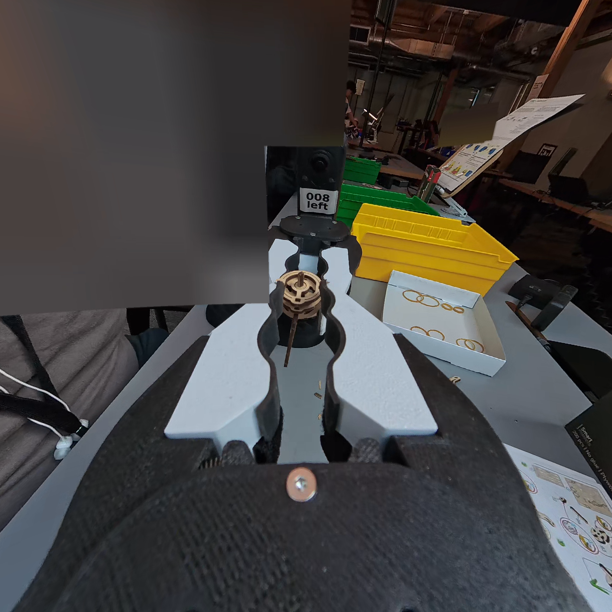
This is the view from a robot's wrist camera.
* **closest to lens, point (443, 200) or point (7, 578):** Point (7, 578).
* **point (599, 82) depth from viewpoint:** 164.6 in.
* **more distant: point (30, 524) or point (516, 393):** Point (516, 393).
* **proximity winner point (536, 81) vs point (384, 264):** Point (384, 264).
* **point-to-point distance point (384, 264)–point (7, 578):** 21.9 in.
